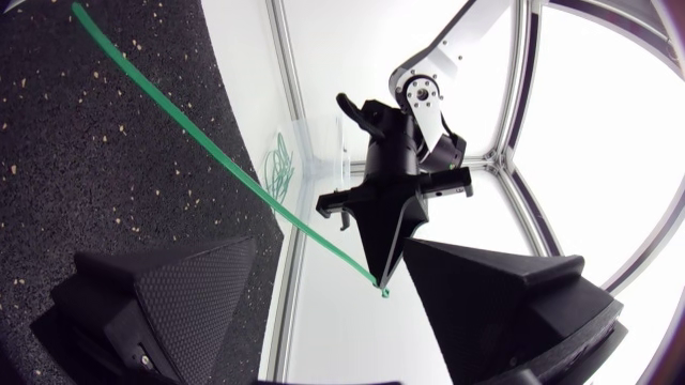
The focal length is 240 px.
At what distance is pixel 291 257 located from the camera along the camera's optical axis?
0.635m

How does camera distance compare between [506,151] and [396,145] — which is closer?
[396,145]

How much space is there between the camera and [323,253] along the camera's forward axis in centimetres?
68.5

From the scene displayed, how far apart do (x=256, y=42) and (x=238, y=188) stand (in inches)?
13.47

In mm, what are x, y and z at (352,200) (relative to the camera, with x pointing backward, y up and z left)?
(-225, -19, -19)

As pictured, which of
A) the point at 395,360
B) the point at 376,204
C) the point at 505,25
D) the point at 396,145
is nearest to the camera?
the point at 376,204

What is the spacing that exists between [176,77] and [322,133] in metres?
0.493

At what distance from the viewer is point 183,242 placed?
0.766 ft

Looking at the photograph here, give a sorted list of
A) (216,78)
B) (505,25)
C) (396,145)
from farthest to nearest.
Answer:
(505,25), (216,78), (396,145)

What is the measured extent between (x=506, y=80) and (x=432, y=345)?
2.753ft

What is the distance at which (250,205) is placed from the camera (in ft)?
1.371

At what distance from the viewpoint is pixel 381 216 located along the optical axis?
20.0 centimetres

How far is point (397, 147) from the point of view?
24.3cm

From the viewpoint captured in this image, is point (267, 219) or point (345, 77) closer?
point (267, 219)

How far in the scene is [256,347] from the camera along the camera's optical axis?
0.358 meters

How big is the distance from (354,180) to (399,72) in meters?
0.662

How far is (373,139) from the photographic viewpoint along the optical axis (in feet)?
0.871

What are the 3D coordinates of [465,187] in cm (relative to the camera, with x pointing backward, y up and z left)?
(-19.0, -0.6, -11.5)

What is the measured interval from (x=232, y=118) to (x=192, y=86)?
0.364ft

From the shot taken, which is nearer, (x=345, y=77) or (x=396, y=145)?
(x=396, y=145)

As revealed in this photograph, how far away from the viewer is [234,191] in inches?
14.41

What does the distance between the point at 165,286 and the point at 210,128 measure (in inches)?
11.92

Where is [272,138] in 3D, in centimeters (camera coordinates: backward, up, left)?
(-58.3, 10.3, 14.8)
